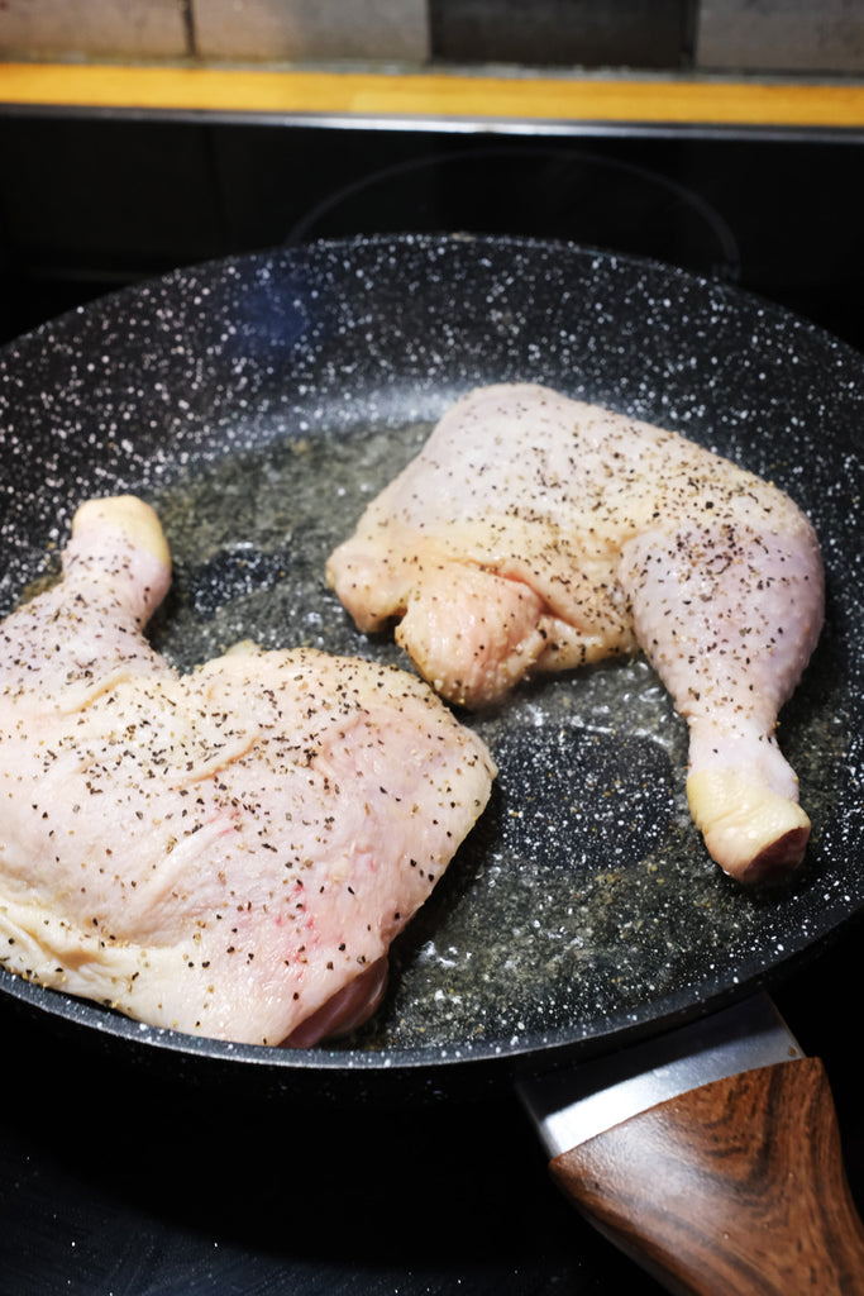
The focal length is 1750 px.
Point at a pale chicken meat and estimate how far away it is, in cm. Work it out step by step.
Location: (604, 582)
Opposite edges: (414, 462), (783, 703)
Size in pixels = sqrt((783 - 414)**2 + (703 - 462)**2) = 441 px
Real size ~ 14.5 cm
Distance from the camera = focal length * real size / size in pixels = 1750 * 14.5 / 441 = 57.5 cm
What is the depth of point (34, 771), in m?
0.51
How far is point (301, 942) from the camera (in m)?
0.49
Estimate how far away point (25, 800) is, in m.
0.51
